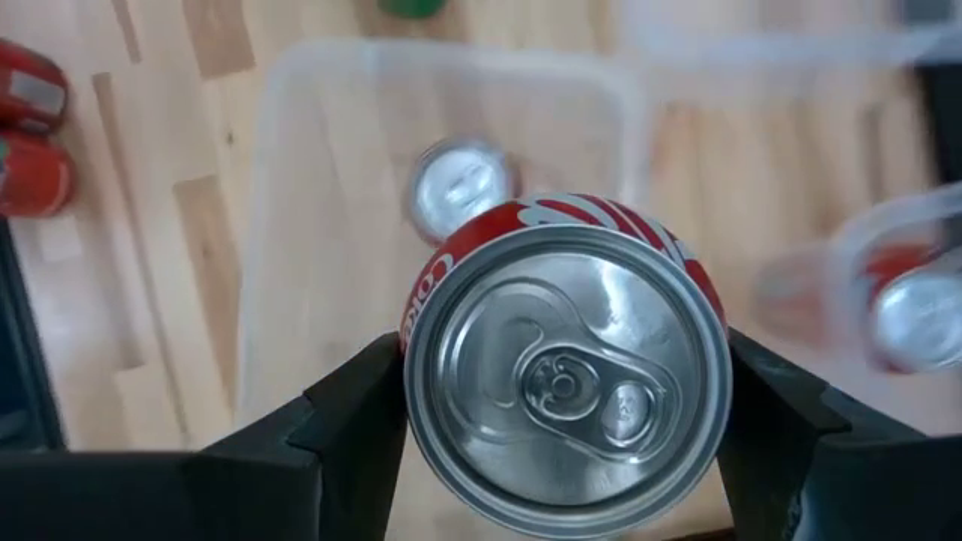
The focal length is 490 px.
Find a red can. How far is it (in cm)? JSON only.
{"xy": [32, 75], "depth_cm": 35.3}
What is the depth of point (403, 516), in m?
0.389
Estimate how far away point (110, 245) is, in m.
0.395
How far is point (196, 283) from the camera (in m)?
0.393
